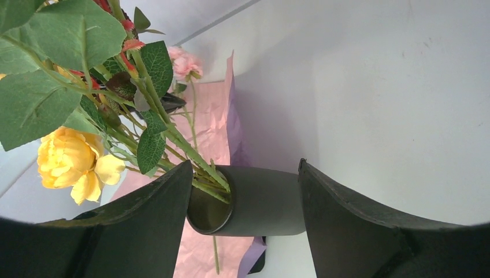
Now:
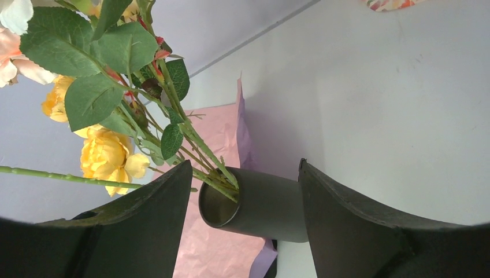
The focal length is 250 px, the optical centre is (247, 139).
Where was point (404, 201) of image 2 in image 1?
[401, 198]
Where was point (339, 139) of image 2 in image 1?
[335, 127]
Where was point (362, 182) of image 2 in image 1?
[357, 175]
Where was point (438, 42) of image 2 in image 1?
[450, 25]
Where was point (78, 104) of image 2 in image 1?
[12, 112]
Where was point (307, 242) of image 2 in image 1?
[298, 237]
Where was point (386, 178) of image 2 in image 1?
[384, 172]
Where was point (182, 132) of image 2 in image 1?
[164, 137]
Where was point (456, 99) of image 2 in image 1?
[464, 91]
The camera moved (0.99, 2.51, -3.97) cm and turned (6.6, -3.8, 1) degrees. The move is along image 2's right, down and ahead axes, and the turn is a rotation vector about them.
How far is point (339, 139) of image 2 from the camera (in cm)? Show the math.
Match in image 1: (335, 127)
Lens distortion: small
With the camera's turn undone = (335, 127) rotated by (-6.6, 3.8, -1) degrees = (354, 154)
Shift in x = 354 - 339 = 15 px
Pixels from centre = 354 - 247 = 107 px
Depth = (focal length × move right - pixels from centre × move ahead) / shift = (250 × 0.99 - 107 × (-3.97)) / 15 = (247.5 - (-424.79)) / 15 = 672.29 / 15 = 44.8 cm
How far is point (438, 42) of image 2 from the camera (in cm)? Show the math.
Match in image 1: (450, 25)
Lens distortion: small
With the camera's turn undone = (450, 25) rotated by (-6.6, 3.8, -1) degrees = (467, 49)
Shift in x = 467 - 438 = 29 px
Pixels from centre = 467 - 247 = 220 px
Depth = (focal length × move right - pixels from centre × move ahead) / shift = (250 × 0.99 - 220 × (-3.97)) / 29 = (247.5 - (-873.4)) / 29 = 1120.9 / 29 = 38.7 cm
